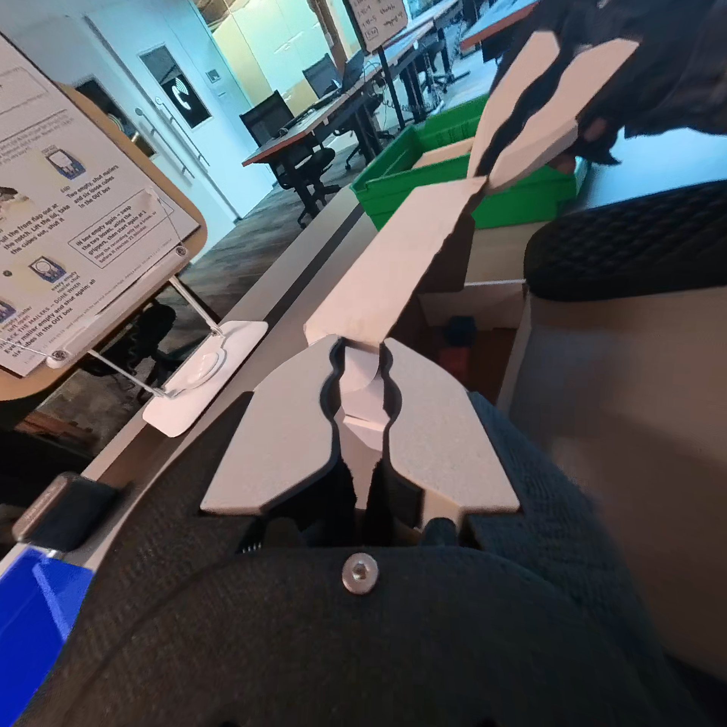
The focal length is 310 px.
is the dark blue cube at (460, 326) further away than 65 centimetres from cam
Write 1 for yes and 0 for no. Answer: 0
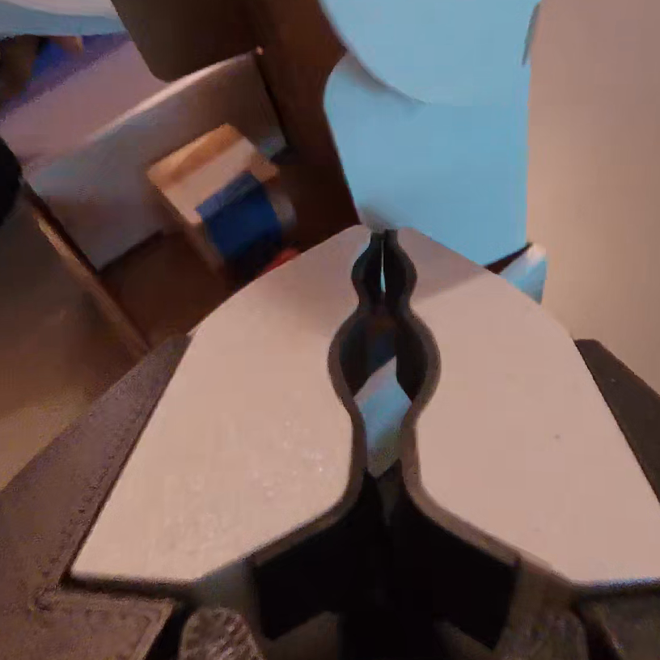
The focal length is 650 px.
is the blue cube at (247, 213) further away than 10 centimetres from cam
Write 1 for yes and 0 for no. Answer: 1
